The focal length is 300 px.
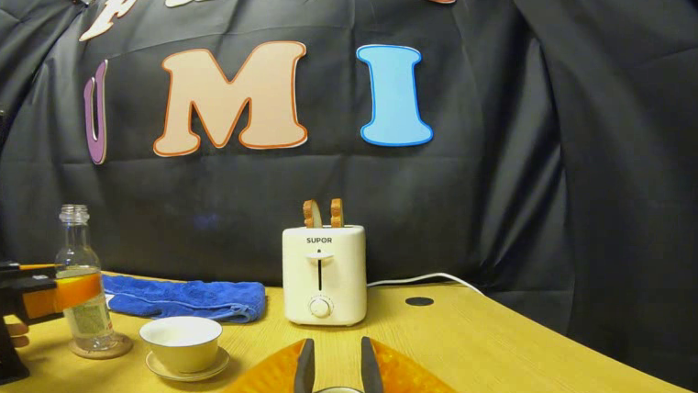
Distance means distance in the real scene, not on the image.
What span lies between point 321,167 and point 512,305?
0.624 meters

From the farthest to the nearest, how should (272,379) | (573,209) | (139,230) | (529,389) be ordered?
(139,230) → (573,209) → (529,389) → (272,379)

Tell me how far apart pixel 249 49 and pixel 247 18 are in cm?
14.6

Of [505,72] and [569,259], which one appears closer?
[569,259]

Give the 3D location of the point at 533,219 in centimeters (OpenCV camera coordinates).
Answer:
(44.8, 5.6, 60.8)

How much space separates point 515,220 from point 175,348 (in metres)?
0.717

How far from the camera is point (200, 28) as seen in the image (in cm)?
62.9

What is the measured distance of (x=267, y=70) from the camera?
636 mm

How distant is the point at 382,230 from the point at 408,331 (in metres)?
0.301

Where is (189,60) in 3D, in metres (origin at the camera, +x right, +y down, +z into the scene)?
(-0.408, -0.411, 0.603)

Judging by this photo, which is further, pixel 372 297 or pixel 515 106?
pixel 515 106

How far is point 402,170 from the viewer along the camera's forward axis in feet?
2.148

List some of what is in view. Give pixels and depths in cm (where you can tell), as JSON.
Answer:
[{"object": "yellow wooden table", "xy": [533, 373], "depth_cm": 21.3}, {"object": "small cream saucer", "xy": [217, 367], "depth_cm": 23.3}, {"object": "white cord", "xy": [427, 278]}]

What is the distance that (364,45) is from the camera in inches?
26.49

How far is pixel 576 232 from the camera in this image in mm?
536

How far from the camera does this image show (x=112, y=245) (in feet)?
2.017

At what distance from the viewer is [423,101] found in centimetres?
66.3

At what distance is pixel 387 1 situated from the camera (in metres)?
0.692
